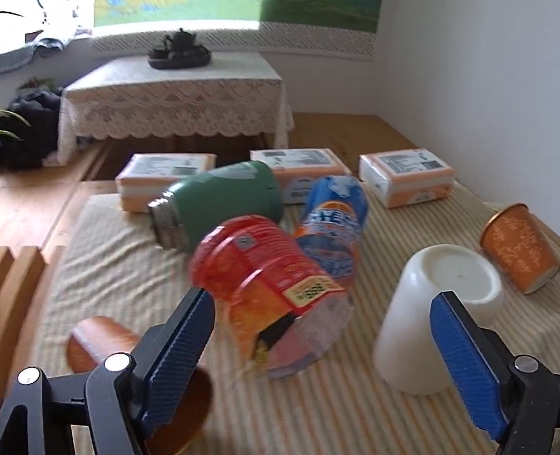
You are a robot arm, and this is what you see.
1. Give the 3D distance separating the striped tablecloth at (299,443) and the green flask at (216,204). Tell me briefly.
It comes to 8.2 inches.
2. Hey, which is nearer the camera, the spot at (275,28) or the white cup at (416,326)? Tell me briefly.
That's the white cup at (416,326).
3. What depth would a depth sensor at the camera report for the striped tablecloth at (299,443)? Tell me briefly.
7.6 inches from the camera.
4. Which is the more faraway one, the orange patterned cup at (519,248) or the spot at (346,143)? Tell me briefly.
The spot at (346,143) is more distant.
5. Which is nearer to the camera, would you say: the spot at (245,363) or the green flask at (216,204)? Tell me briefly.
The spot at (245,363) is in front.
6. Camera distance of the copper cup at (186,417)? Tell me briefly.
I'd estimate 7.8 inches.
